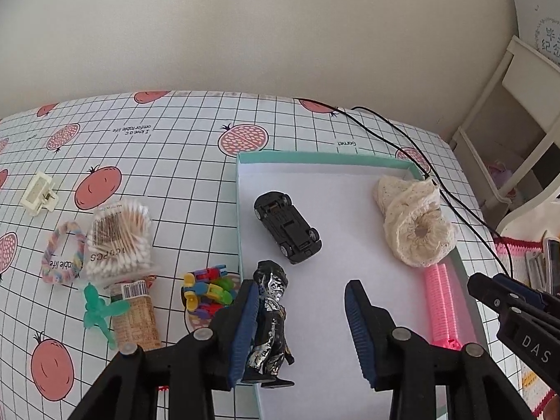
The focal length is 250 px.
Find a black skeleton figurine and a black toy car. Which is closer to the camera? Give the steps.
Black skeleton figurine: pixel (270, 349), depth ≈ 15.2 cm
Black toy car: pixel (297, 239), depth ≈ 21.5 cm
Depths: 15.2 < 21.5
Closer to the camera: black skeleton figurine
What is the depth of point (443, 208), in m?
0.322
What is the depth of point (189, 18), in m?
0.299
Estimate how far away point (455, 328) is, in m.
0.200
